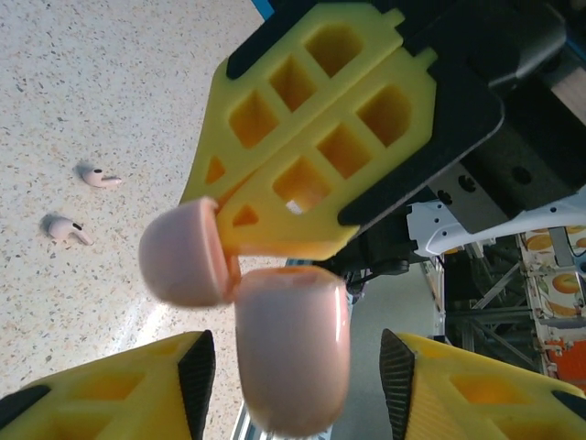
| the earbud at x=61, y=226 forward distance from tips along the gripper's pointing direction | 15.8 cm. |
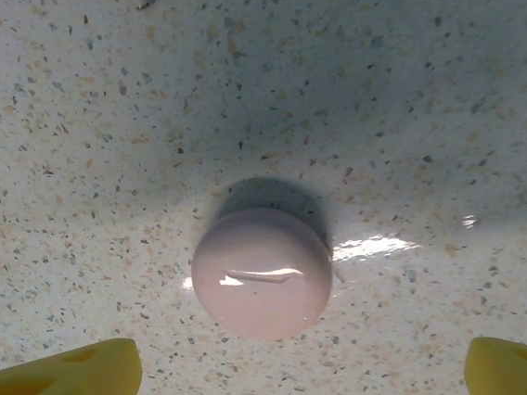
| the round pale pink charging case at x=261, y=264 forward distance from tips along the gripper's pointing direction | 3.1 cm. |
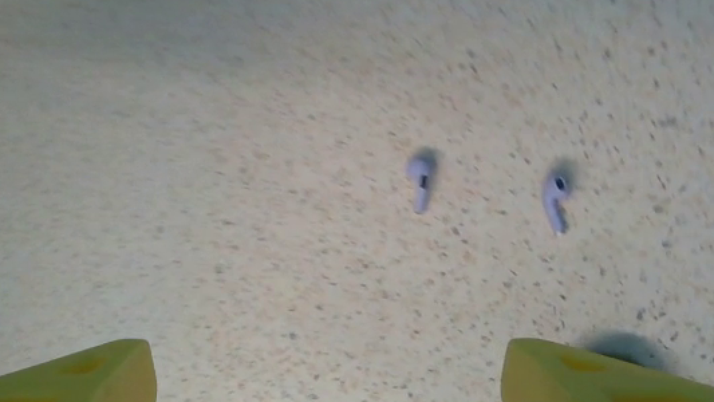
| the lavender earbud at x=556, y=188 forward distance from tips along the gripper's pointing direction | 16.7 cm. |
